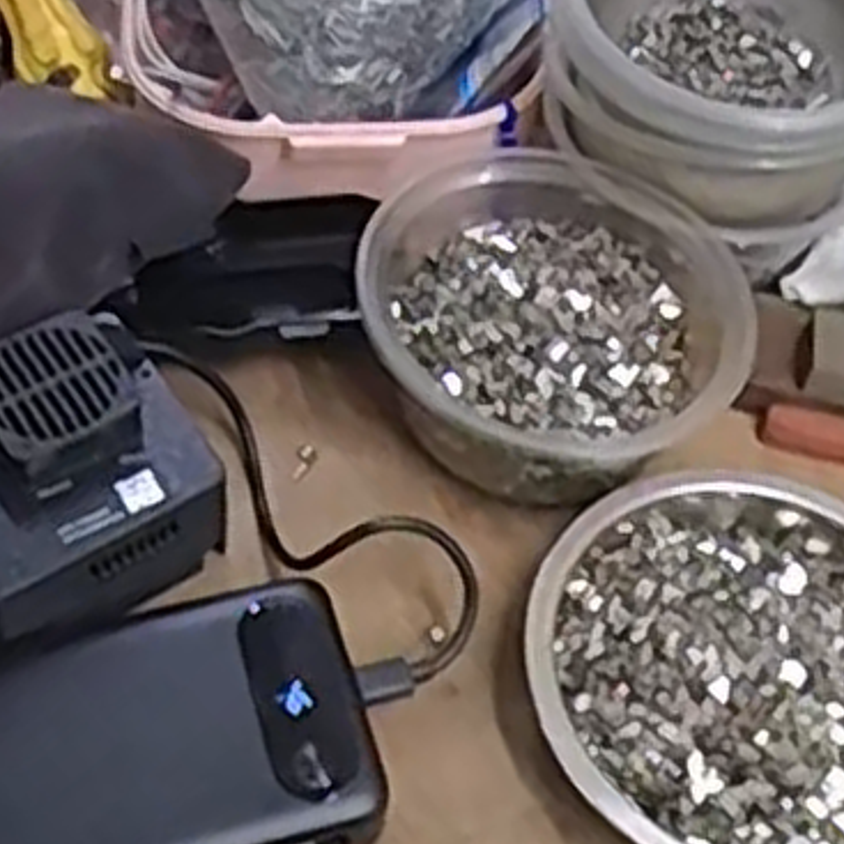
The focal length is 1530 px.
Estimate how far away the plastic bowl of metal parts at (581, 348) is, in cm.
48.0
